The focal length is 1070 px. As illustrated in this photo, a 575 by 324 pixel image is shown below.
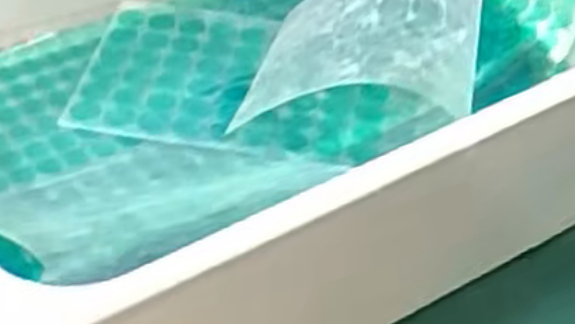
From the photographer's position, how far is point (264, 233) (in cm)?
29.8

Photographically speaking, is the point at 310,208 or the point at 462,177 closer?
the point at 310,208

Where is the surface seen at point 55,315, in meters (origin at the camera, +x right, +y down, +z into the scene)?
(-0.058, 0.039, 0.265)

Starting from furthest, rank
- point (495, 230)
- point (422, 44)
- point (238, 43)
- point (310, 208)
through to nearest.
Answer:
1. point (238, 43)
2. point (422, 44)
3. point (495, 230)
4. point (310, 208)

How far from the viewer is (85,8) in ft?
1.792

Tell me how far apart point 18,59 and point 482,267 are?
240mm

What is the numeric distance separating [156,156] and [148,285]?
19.1cm

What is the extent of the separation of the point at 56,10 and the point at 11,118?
0.080 meters

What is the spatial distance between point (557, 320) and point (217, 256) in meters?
0.202

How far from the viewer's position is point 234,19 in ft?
1.810

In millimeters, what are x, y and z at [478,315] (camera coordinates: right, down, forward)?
(77, 62, 436)

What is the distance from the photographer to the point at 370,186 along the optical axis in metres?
0.313

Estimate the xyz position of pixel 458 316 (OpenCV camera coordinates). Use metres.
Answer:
(0.069, 0.062, 0.435)

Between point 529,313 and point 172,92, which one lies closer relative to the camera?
point 529,313

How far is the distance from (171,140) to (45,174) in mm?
57

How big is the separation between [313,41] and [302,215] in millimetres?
201

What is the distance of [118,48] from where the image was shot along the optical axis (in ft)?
1.723

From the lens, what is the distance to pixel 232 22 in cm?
54.9

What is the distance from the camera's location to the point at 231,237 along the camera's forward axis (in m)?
0.292

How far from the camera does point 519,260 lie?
0.458 metres

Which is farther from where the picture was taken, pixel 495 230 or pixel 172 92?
pixel 172 92

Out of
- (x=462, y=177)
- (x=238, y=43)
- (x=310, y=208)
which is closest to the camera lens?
(x=310, y=208)

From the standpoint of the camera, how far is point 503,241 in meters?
0.438
